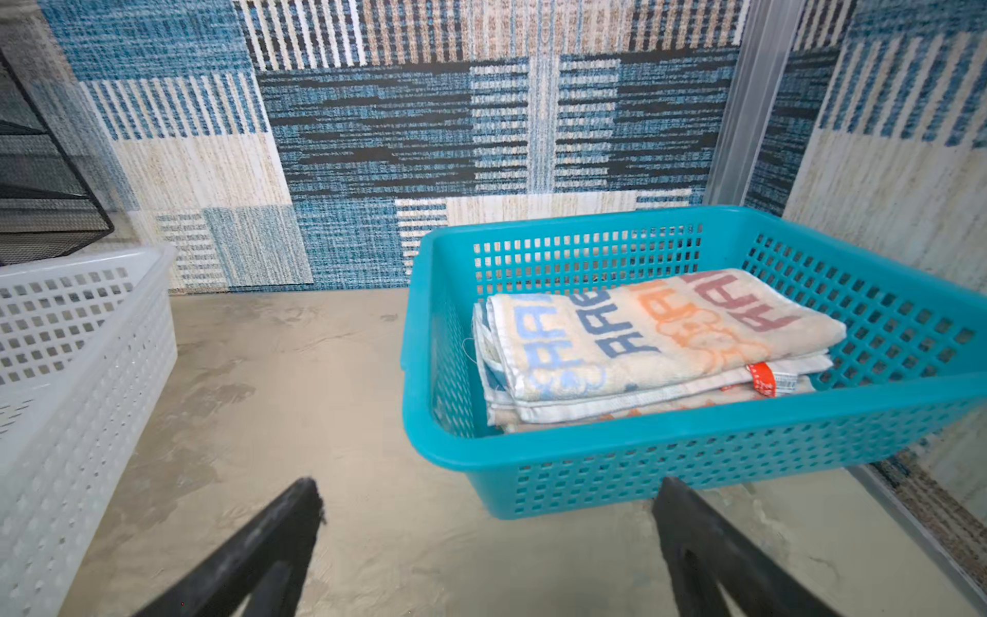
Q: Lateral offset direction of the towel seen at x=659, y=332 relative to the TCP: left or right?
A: right
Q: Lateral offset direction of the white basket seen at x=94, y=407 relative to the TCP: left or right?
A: left
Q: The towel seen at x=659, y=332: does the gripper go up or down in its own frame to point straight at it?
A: down
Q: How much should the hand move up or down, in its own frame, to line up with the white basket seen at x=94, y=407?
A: 6.1 cm down
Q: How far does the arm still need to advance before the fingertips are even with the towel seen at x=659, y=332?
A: 19.0 cm
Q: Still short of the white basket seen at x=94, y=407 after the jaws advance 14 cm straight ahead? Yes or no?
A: no
